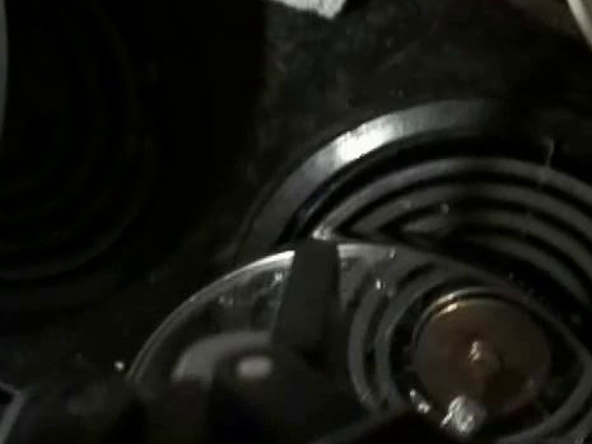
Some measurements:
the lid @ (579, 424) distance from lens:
41.9 cm.
